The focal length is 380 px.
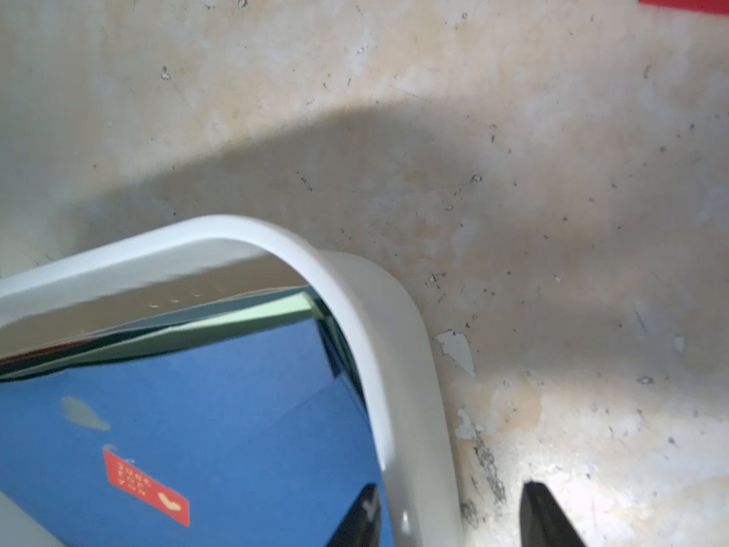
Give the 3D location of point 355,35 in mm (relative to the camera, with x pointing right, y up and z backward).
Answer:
(-2, 90, -162)

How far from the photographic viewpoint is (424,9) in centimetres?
14.7

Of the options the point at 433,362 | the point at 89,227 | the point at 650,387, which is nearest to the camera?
the point at 650,387

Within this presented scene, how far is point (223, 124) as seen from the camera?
0.20m

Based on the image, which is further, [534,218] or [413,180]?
[413,180]

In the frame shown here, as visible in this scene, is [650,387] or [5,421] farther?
[5,421]

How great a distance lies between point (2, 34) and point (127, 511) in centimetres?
26.5

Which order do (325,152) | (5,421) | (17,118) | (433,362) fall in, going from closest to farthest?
(433,362), (325,152), (5,421), (17,118)

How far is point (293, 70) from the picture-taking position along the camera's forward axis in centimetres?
17.7

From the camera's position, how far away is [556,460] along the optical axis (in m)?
0.13

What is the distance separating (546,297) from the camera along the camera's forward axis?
0.13 m

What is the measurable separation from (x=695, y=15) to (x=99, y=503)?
0.32 metres

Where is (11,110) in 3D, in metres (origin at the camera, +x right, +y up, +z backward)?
(-0.204, 0.089, -0.275)

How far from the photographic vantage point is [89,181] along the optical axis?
24.5 centimetres

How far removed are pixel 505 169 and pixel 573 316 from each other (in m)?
0.06

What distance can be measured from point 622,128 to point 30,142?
31.7 cm

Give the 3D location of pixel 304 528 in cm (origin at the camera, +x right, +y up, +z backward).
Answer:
(-2.2, -9.4, -15.4)

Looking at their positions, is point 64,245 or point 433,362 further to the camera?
point 64,245

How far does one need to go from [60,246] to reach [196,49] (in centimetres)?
14.1

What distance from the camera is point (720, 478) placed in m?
0.10

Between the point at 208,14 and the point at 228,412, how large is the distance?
168 millimetres

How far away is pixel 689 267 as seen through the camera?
107mm

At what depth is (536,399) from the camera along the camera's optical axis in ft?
0.43
